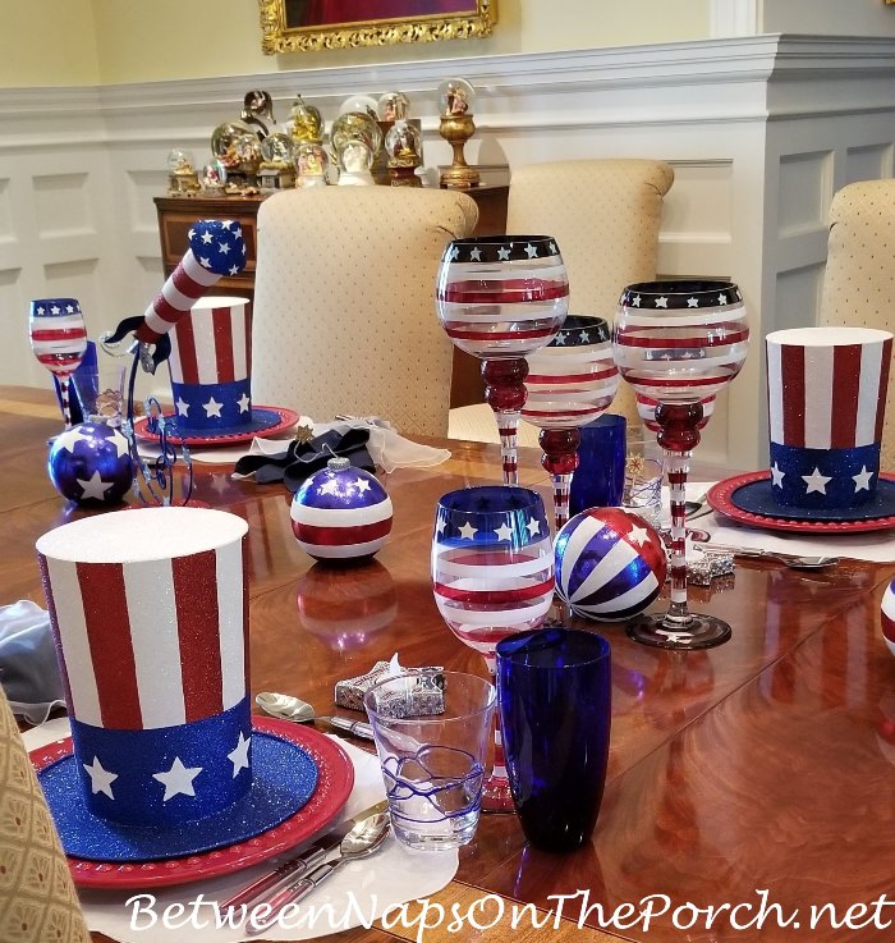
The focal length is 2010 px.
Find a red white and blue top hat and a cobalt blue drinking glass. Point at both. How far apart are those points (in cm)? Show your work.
Red white and blue top hat: at (160, 689), depth ≈ 144.0 cm
Cobalt blue drinking glass: at (555, 732), depth ≈ 142.9 cm
Offset across the image ≈ 28.4 cm
Depth offset = 144.0 − 142.9 = 1.1 cm
Straight-line distance = √(offset across the image² + depth offset²) = √(28.4² + 1.1²) = 28.4 cm
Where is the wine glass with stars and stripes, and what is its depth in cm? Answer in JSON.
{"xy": [679, 381], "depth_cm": 174.0}
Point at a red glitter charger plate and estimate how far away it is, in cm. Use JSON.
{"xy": [242, 850], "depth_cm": 142.9}
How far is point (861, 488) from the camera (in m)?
2.155
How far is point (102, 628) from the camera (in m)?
1.428
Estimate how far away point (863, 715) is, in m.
1.639
